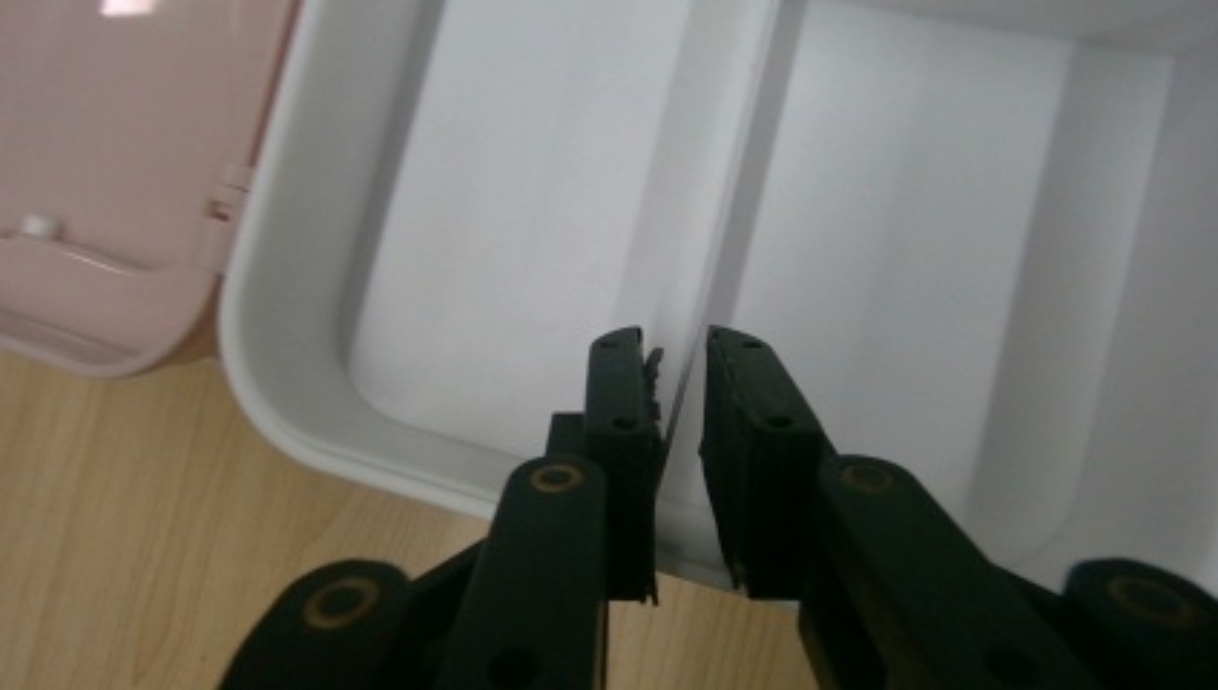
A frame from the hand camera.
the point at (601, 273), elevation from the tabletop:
50 mm
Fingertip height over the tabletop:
111 mm
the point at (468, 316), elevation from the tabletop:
53 mm
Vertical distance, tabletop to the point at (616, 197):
47 mm
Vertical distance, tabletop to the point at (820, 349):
45 mm
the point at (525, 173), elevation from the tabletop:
47 mm
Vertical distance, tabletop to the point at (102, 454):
0 mm
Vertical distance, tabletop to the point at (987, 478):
44 mm
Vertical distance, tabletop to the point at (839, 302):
44 mm
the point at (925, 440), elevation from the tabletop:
45 mm
